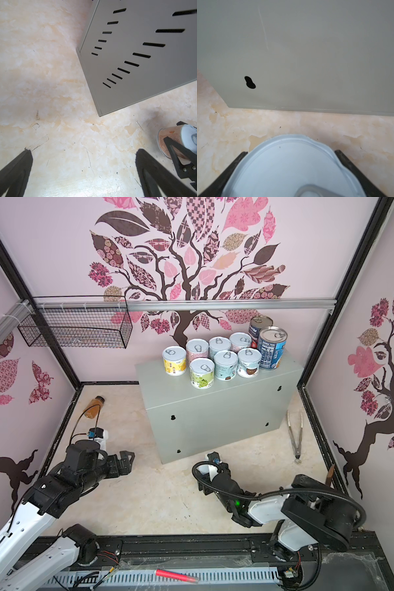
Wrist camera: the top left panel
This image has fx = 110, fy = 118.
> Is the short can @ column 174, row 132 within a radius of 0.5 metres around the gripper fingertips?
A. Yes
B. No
A.
